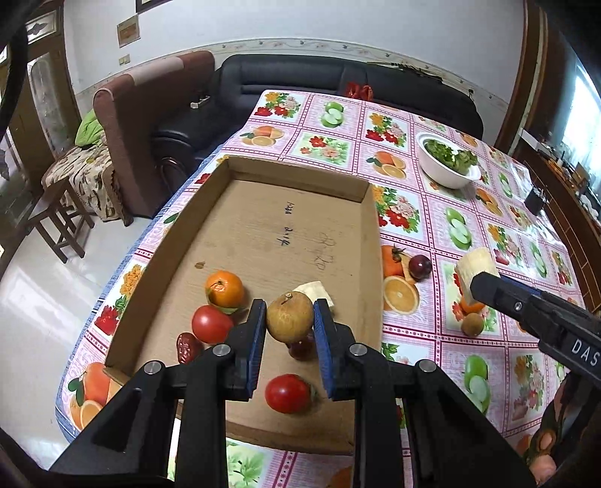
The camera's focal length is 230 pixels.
The nearer to the camera, of the point at (432, 156) and the point at (404, 121), is the point at (432, 156).
Judging by eye, the point at (470, 369) is 16.5 cm from the camera.
The actual distance between the point at (470, 369) and the point at (432, 156) is close to 35.3 cm.
Judging by eye, the point at (209, 165) is 35.7 cm from the camera.
From where the picture was taken, the point at (423, 103) is about 107.9 cm away.
The estimated depth of the point at (309, 441) from the camera is 13.2 cm.
